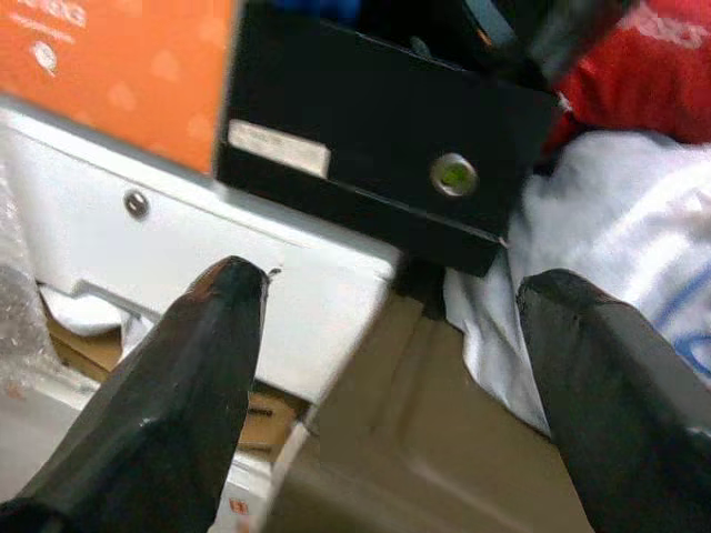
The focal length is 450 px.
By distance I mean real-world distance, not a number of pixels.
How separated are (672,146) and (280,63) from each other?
305mm

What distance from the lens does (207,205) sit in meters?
0.35

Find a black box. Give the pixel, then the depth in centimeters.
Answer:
(366, 134), 28.5 centimeters

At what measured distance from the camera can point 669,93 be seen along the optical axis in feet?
1.11

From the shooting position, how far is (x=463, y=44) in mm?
249

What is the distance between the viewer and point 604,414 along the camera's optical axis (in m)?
0.07

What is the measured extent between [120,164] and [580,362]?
1.195 feet

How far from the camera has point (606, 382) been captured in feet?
0.22

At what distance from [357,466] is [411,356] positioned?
101 mm

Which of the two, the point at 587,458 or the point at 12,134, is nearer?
the point at 587,458

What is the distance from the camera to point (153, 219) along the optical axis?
36.5cm

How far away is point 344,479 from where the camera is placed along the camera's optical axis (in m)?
0.21

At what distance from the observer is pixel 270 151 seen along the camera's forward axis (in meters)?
0.31

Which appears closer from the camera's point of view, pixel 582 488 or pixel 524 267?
pixel 582 488

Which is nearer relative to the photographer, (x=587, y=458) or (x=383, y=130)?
(x=587, y=458)

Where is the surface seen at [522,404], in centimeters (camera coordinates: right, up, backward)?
(10.5, -9.1, -28.5)

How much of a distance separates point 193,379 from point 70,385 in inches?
19.48

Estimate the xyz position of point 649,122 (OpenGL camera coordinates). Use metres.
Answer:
(0.233, 0.111, -0.357)
